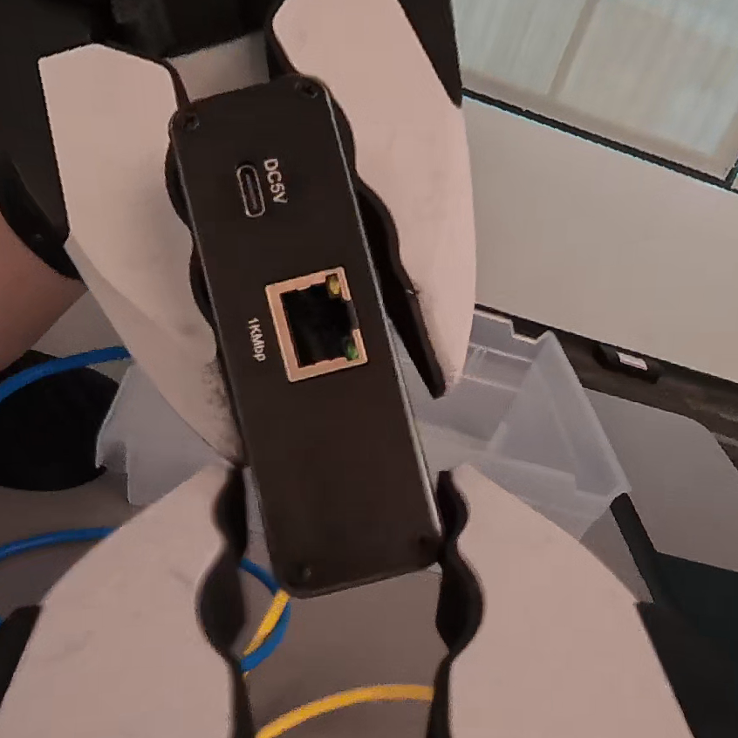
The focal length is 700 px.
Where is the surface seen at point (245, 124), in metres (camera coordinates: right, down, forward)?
(-0.021, -0.039, 0.127)

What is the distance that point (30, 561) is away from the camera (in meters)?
0.348

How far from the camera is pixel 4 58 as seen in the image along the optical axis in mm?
159

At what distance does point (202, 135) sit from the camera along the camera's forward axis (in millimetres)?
127

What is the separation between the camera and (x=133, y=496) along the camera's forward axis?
406 millimetres

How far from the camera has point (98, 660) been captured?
7.8 cm

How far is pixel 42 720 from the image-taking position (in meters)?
0.069

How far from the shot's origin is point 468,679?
76 millimetres

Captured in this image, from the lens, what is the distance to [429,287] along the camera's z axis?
136mm

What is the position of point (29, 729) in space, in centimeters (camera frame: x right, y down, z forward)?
(-3.7, 3.9, 6.8)

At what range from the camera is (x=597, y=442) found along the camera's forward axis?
0.441 m
